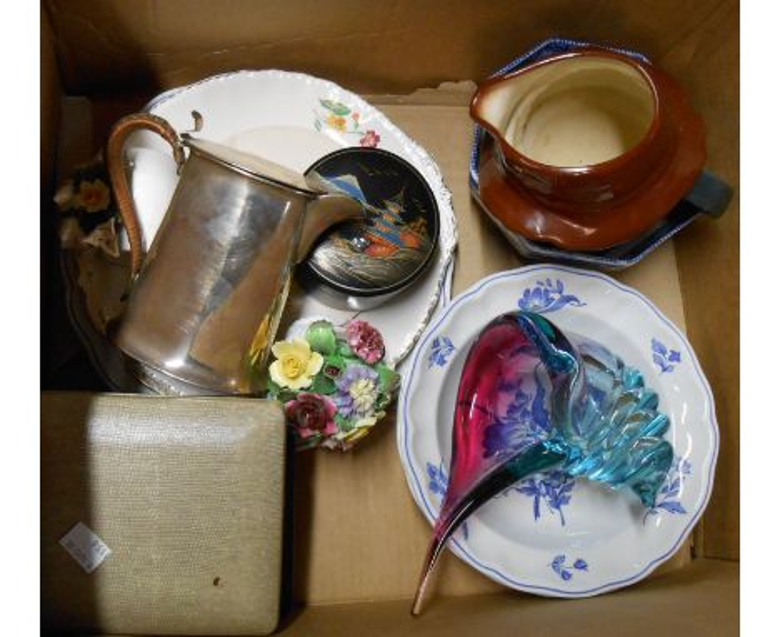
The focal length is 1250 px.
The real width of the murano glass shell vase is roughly 6 inches.
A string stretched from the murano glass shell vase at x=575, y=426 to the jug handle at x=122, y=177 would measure 15 inches.
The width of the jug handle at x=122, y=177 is 2 inches.
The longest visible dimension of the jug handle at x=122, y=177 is 4 inches.
